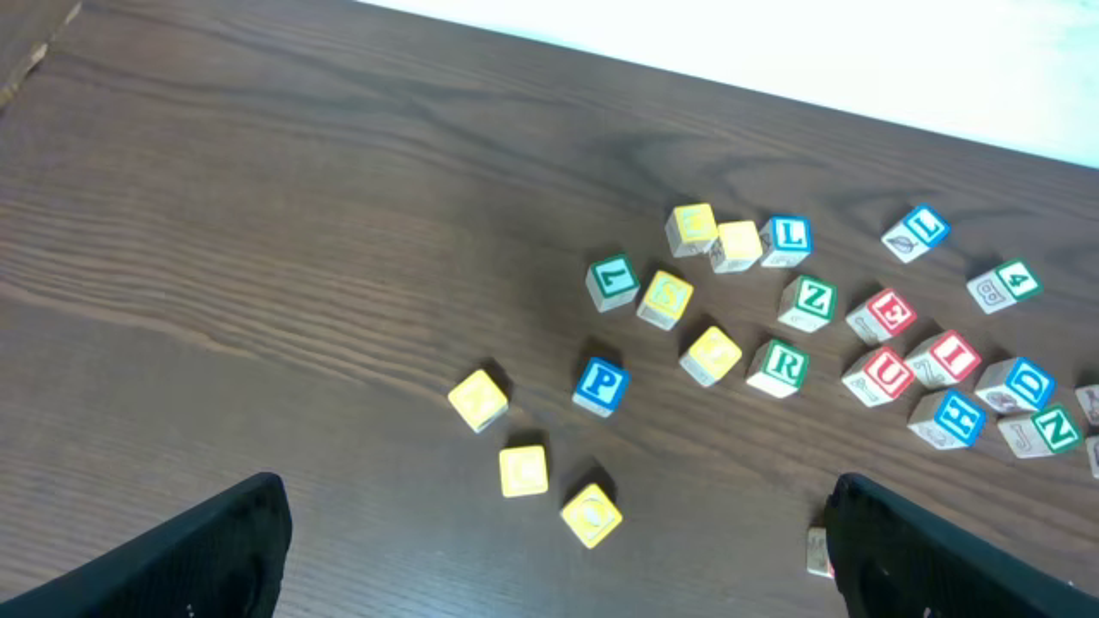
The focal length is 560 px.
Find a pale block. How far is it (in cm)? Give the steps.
Position in the image: (692, 225)
Endpoints: (666, 234), (717, 225)
Span in the image = sqrt((717 - 666)^2 + (234 - 225)^2) = 52 px
Actual span: about 4.0 cm
Distance from the camera = focal length * actual span / span in the image = 560 * 4.0 / 52 = 43.1 cm
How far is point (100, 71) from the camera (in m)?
0.495
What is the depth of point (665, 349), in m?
0.435
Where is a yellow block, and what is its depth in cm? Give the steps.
Position in the image: (524, 479)
Endpoints: (520, 447), (526, 494)
Span in the image = sqrt((526 - 520)^2 + (494 - 447)^2) = 47 px
Actual span: about 3.1 cm
Distance from the camera = focal length * actual span / span in the image = 560 * 3.1 / 47 = 36.9 cm
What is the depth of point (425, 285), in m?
0.442
